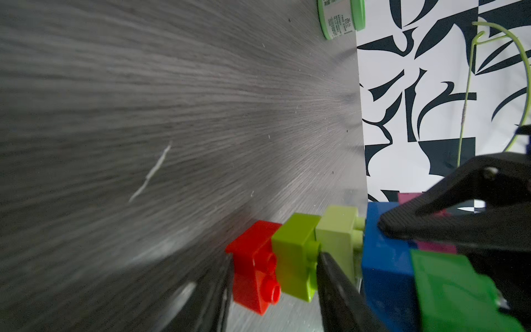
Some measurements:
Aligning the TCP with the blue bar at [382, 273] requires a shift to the right.
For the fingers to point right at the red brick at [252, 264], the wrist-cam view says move up.
